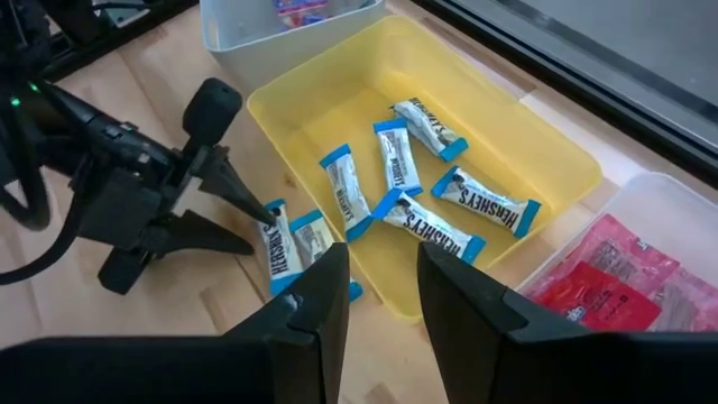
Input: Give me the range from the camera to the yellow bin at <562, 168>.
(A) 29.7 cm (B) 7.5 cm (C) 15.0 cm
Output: (A)
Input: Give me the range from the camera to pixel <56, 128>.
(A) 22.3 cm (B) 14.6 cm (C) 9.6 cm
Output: (A)
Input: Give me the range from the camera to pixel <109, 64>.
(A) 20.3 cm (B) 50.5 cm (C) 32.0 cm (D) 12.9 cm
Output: (B)
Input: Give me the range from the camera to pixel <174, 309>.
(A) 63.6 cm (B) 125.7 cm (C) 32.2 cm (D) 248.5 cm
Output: (C)
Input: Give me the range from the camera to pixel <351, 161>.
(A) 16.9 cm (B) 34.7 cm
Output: (B)
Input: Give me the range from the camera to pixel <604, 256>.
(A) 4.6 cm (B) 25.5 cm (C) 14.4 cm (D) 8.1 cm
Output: (B)
